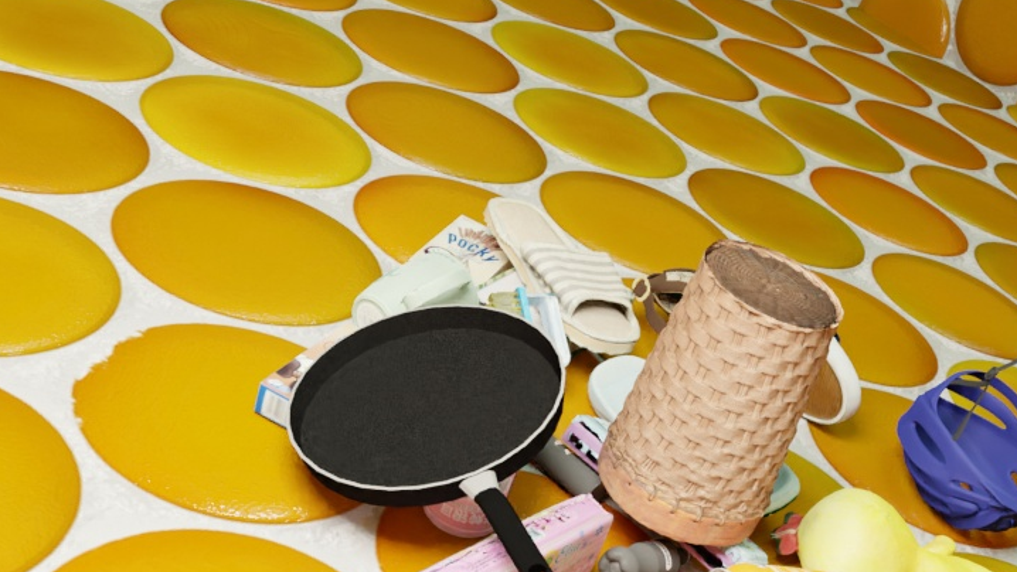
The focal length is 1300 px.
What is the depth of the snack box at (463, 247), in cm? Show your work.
Edge pixels: (440, 230), (507, 271)
Real size across the view ≈ 8.6 cm
Size in the image = sqrt((507 - 440)^2 + (271 - 230)^2) = 79 px
Distance from the camera = focal length * real size / size in the image = 1300 * 8.6 / 79 = 141.5 cm
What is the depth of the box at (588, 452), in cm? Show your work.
Edge pixels: (577, 414), (763, 565)
Real size across the view ≈ 21.3 cm
Size in the image = sqrt((763 - 577)^2 + (565 - 414)^2) = 240 px
Distance from the camera = focal length * real size / size in the image = 1300 * 21.3 / 240 = 115.4 cm
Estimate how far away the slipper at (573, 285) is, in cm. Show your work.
Edge pixels: (499, 197), (632, 350)
Real size across the view ≈ 21.2 cm
Size in the image = sqrt((632 - 499)^2 + (350 - 197)^2) = 203 px
Distance from the camera = focal length * real size / size in the image = 1300 * 21.2 / 203 = 135.8 cm
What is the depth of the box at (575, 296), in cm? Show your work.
Edge pixels: (502, 279), (634, 345)
Real size across the view ≈ 15.6 cm
Size in the image = sqrt((634 - 502)^2 + (345 - 279)^2) = 148 px
Distance from the camera = focal length * real size / size in the image = 1300 * 15.6 / 148 = 137.0 cm
